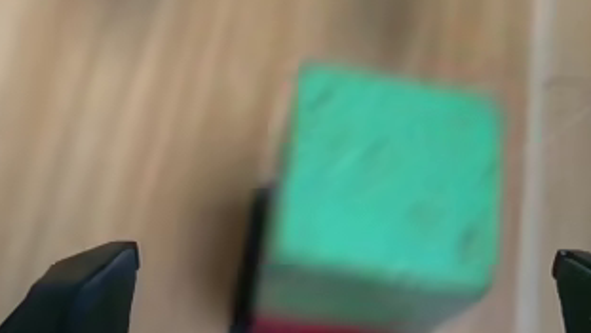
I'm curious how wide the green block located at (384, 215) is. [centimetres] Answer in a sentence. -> I'd say 4.3 cm.
